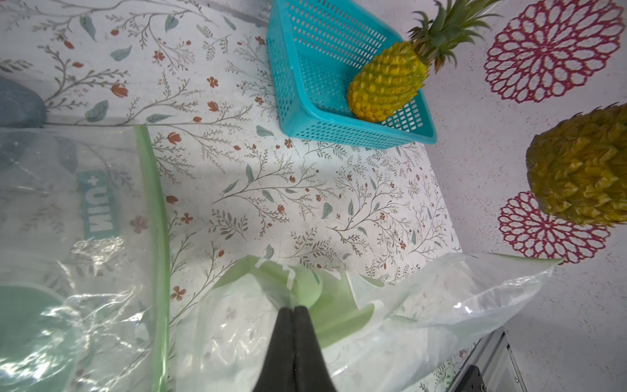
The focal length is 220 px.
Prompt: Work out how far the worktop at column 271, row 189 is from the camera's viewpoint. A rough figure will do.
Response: 32 centimeters

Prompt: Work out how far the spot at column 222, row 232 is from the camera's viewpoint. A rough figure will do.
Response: 27 centimeters

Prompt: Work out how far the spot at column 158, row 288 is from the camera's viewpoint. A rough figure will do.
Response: 22 centimeters

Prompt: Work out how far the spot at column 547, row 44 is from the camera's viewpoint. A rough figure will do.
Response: 49 centimeters

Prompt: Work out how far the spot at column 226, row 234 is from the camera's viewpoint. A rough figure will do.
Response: 27 centimeters

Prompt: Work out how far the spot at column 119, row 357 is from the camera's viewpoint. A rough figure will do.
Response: 19 centimeters

